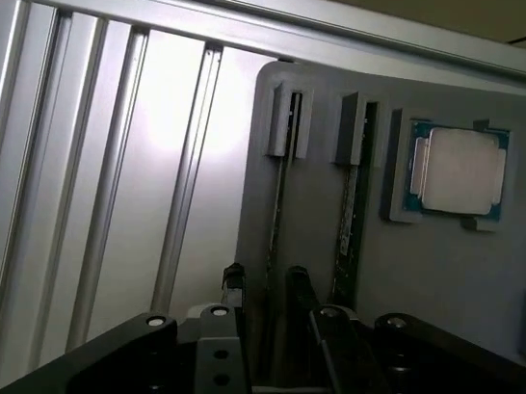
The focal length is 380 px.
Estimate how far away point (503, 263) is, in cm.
20.7
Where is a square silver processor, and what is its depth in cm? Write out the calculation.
Pixel: (460, 163)
Opposite edges: (453, 212), (463, 130)
Apparent size = sqrt((463 - 453)^2 + (212 - 130)^2) = 83 px
Actual size: about 4.2 cm
Distance from the camera = focal length * actual size / apparent size = 380 * 4.2 / 83 = 19.2 cm
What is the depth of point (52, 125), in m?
0.19
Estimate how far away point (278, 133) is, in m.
0.18
